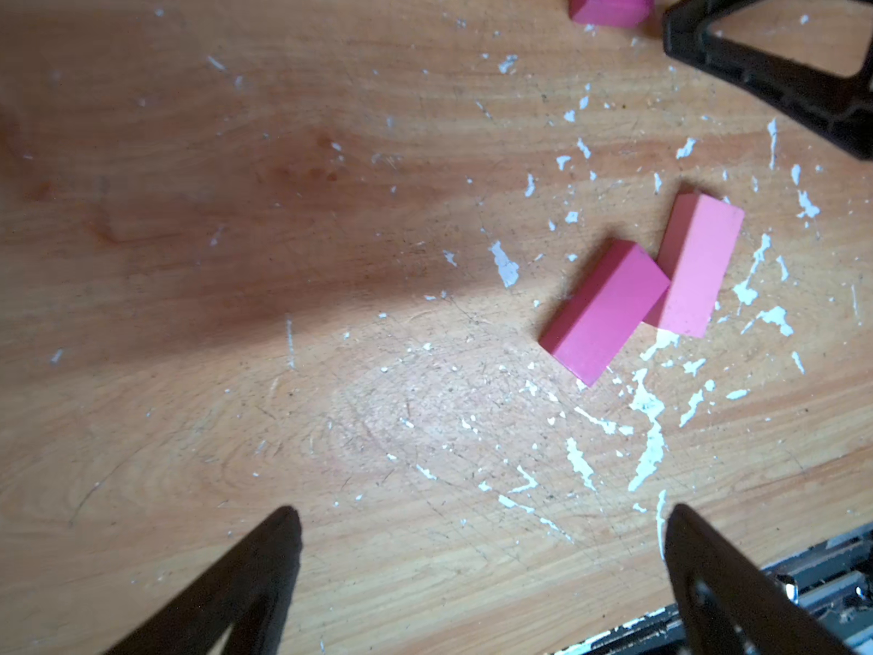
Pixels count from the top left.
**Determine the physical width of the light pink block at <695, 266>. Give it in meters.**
0.033 m

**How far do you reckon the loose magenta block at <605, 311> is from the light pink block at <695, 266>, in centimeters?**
4.9 cm

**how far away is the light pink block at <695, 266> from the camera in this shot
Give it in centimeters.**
17.1 cm

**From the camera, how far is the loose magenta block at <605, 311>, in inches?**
6.4 in

